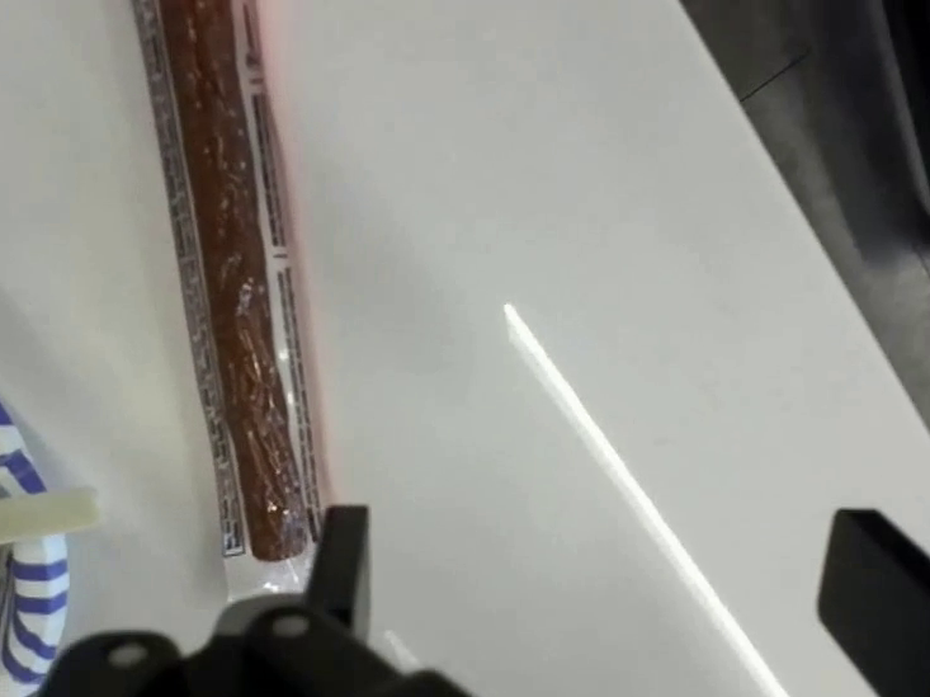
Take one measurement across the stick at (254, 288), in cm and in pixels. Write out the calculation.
Actual span ≈ 2.8 cm
Edges: (183, 300), (297, 281)
Apparent span = √((297 - 183)² + (300 - 281)²) = 116 px
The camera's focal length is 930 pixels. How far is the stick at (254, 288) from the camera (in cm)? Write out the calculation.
Depth = focal length × actual span / apparent span = 930 × 2.8 / 116 = 22.4 cm
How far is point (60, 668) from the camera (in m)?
0.108
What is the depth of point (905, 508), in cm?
24.8
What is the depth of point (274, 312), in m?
0.227
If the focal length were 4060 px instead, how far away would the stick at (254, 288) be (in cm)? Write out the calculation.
Depth = focal length × actual span / apparent span = 4060 × 2.8 / 116 = 98.0 cm
